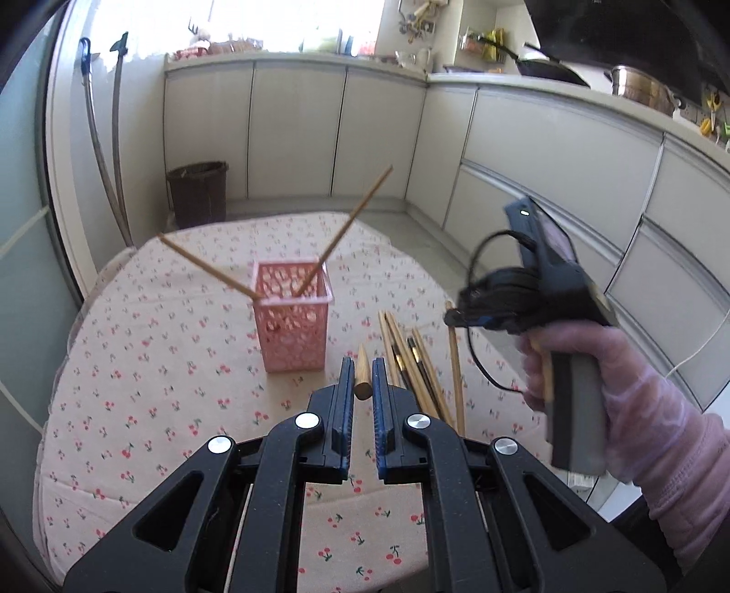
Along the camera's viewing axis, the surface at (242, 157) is 1.056 meters out.
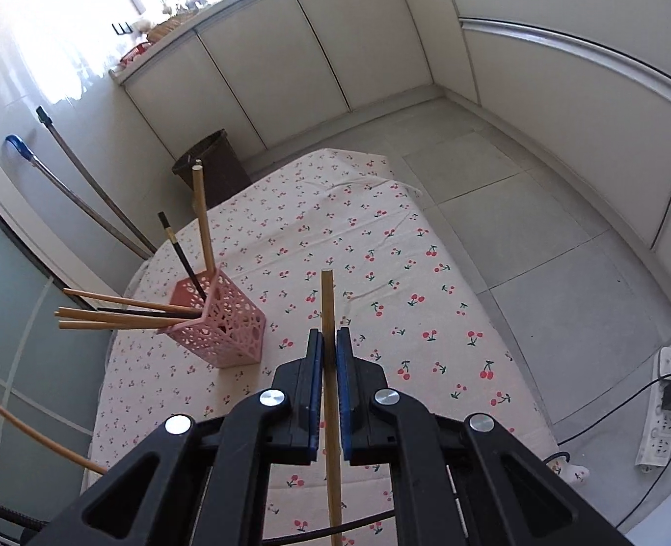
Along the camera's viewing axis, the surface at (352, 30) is 0.913 meters out.
